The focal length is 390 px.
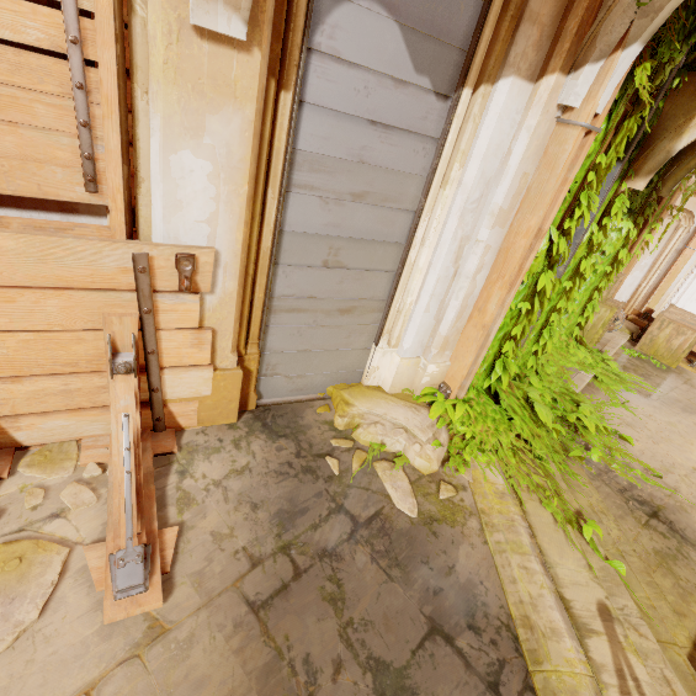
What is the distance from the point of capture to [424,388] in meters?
4.17

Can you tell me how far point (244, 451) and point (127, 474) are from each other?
92cm

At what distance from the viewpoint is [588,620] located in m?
2.71

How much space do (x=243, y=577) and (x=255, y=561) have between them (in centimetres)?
12

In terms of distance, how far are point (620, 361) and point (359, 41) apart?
28.0ft

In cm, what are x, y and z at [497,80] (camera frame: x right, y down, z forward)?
(108, -193, 287)

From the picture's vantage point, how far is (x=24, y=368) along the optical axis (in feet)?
8.18

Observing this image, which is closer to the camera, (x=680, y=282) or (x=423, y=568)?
(x=423, y=568)

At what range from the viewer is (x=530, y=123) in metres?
2.99

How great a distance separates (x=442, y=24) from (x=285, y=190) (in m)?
1.49

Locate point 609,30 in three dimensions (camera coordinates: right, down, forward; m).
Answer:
(1.73, -2.10, 2.63)

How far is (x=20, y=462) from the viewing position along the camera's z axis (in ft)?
8.90

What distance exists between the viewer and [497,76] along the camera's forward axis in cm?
287

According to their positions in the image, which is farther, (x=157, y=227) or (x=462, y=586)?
(x=462, y=586)

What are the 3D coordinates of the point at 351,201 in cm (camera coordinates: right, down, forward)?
(3, -113, 305)

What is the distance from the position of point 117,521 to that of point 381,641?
1.76 m

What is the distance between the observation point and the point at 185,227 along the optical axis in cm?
247

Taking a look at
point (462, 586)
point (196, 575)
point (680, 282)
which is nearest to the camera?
point (196, 575)

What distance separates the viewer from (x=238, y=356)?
330 centimetres

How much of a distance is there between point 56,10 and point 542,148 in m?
3.18

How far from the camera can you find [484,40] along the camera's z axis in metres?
2.74

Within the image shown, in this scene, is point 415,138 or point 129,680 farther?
point 415,138

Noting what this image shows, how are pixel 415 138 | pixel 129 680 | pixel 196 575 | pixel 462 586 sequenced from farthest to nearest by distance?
pixel 415 138
pixel 462 586
pixel 196 575
pixel 129 680
